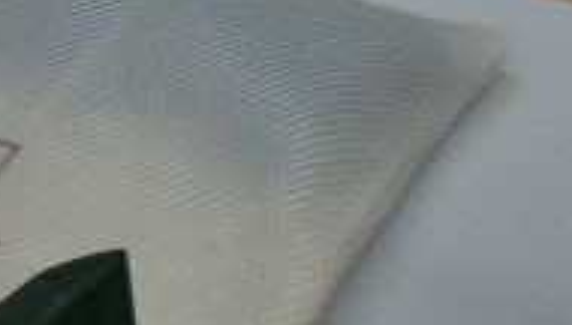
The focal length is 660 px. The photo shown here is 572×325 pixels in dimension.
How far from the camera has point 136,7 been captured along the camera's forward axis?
0.930 ft

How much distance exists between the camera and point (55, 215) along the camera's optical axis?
0.236 meters

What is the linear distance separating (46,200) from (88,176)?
0.053 ft

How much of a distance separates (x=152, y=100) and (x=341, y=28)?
8.0 centimetres

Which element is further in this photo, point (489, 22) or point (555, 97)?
point (489, 22)

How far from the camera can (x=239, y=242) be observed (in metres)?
0.214

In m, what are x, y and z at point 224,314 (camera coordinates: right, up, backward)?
(-0.018, -0.046, -0.199)

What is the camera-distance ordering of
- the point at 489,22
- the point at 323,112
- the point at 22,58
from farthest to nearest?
1. the point at 489,22
2. the point at 22,58
3. the point at 323,112

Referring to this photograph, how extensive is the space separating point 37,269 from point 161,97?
0.246ft

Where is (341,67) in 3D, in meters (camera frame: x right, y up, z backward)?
(0.022, 0.036, -0.254)

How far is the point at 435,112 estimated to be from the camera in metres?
0.256

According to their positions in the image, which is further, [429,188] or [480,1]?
[480,1]

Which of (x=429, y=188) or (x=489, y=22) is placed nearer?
(x=429, y=188)

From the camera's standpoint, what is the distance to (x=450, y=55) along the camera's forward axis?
277mm

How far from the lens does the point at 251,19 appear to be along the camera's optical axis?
0.270 meters

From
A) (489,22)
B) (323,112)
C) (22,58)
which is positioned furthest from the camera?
(489,22)

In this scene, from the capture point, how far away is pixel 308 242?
20.7 cm

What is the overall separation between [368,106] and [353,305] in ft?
0.255

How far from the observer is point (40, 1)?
296mm

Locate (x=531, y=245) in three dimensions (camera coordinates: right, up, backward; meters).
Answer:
(0.087, -0.029, -0.222)

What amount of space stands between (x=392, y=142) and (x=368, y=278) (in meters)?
0.054

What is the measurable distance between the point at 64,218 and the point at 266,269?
7.6cm

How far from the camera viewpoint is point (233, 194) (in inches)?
8.86
